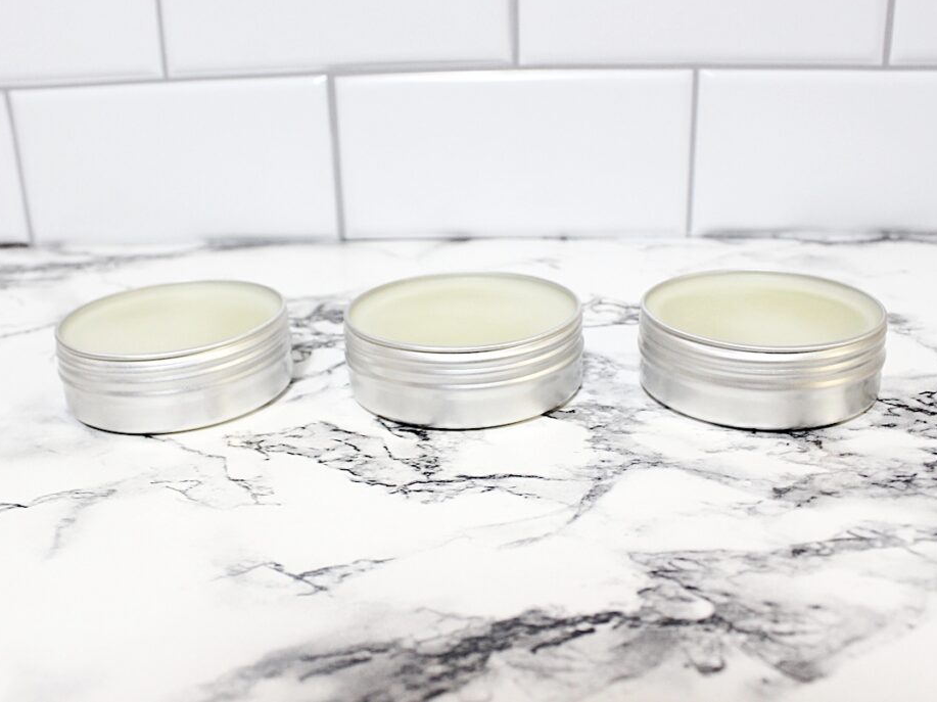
Going by depth from the camera, is the aluminum tin located at (760,375) the nearer one relative to the white subway tile located at (516,152)?
Answer:
yes
Going by depth from the camera, is the tin rim located at (760,347) the nearer one relative to pixel (616,83)?
Answer:
yes
Going by depth from the camera, is pixel (417,215) the nearer one relative to pixel (732,512)?
Answer:
no
